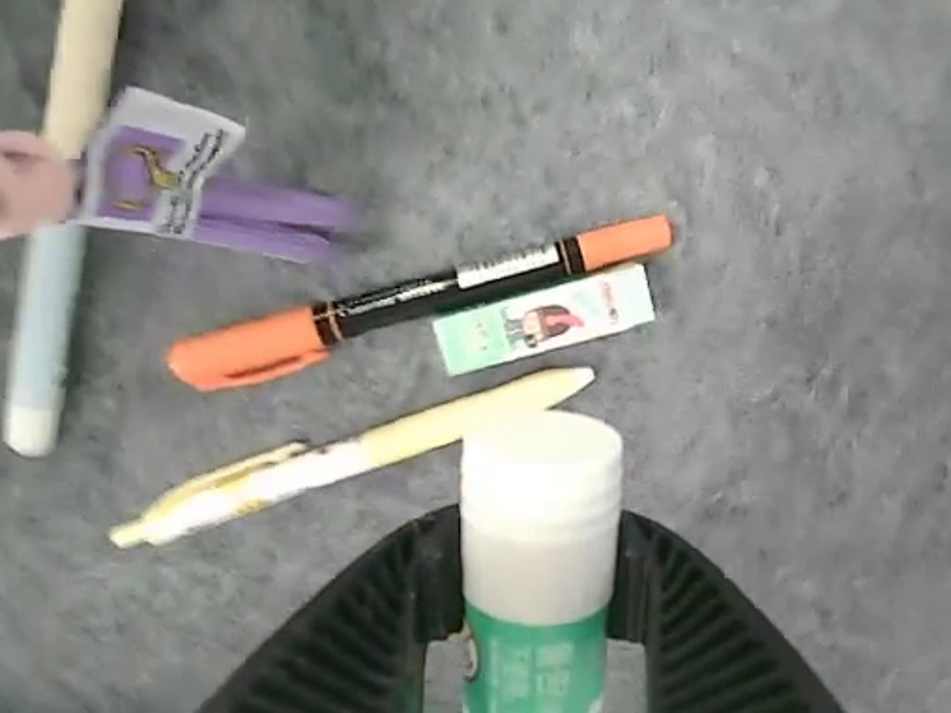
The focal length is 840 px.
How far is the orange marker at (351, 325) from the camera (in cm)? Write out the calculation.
True size ~ 14.0 cm
Edge pixels: (173, 373), (672, 240)
Size in the image = sqrt((672 - 173)**2 + (373 - 240)**2) = 516 px
Depth = focal length * true size / size in the image = 840 * 14.0 / 516 = 22.8 cm
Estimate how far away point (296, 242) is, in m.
0.22
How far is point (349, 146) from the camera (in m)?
0.23
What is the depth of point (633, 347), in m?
0.25
